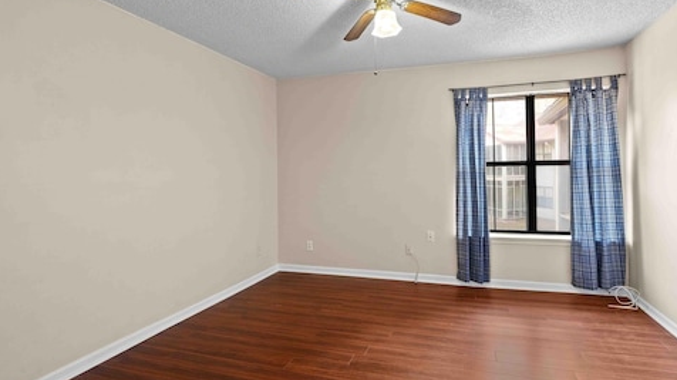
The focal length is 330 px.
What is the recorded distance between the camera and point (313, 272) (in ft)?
14.5

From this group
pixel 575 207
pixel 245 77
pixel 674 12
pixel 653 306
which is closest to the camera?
pixel 674 12

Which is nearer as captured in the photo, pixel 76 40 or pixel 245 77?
pixel 76 40

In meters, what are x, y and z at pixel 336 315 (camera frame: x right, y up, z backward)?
(0.01, -1.12, -3.12)

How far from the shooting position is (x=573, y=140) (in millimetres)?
3186

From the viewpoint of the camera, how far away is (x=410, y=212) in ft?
12.9

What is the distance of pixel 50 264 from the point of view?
2297 mm

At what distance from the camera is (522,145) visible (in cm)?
362

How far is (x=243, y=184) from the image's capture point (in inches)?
156

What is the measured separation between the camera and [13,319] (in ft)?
7.01

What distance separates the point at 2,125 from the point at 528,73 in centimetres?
421

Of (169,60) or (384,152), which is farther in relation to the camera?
(384,152)

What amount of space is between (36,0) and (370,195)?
126 inches

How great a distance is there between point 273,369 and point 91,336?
127 centimetres

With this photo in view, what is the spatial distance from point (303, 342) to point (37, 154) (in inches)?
83.5

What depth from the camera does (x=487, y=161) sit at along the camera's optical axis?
3743mm

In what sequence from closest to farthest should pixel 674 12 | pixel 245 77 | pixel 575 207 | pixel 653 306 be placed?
pixel 674 12 < pixel 653 306 < pixel 575 207 < pixel 245 77

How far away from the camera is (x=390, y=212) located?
403cm

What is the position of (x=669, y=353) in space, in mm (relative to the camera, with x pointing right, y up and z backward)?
(2311, -1138, -2159)

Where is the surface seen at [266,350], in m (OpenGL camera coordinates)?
(-0.50, -1.16, -2.58)

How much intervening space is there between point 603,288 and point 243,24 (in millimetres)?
4188

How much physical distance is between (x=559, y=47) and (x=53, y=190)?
4270 mm

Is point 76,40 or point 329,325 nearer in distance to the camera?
point 76,40
